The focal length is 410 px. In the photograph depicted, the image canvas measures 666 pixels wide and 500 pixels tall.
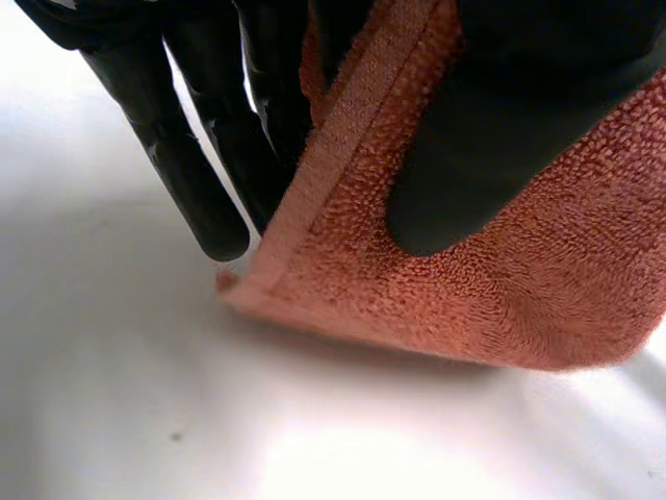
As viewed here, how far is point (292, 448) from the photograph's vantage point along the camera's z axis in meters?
0.20

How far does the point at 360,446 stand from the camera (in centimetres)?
21.0

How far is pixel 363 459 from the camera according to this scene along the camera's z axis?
0.677 ft

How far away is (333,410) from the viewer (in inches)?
8.57

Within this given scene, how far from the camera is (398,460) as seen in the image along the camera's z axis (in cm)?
21.2

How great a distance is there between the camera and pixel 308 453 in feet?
0.65
